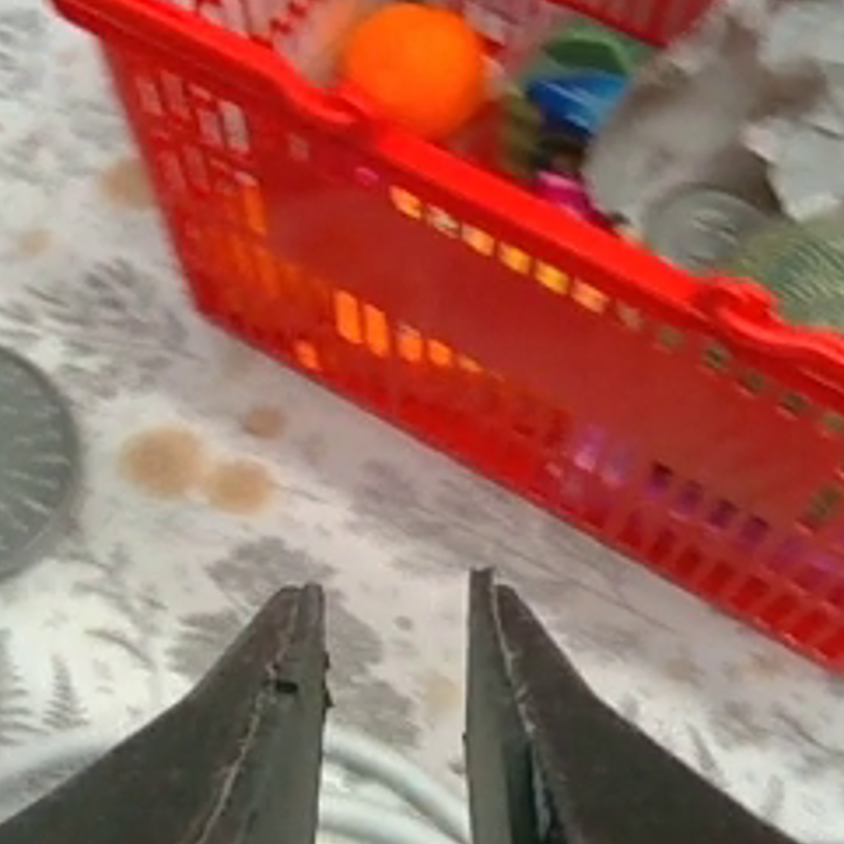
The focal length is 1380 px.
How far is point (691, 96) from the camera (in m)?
0.66
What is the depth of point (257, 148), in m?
0.54
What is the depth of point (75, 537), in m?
0.65
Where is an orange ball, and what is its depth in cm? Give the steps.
Pixel: (411, 57)
Edge pixels: (370, 14), (471, 116)
Size in the image = √((471 - 370)² + (116 - 14)²) = 144 px
True size ≈ 7.4 cm
Depth = focal length · true size / size in the image = 1380 · 7.4 / 144 = 70.9 cm
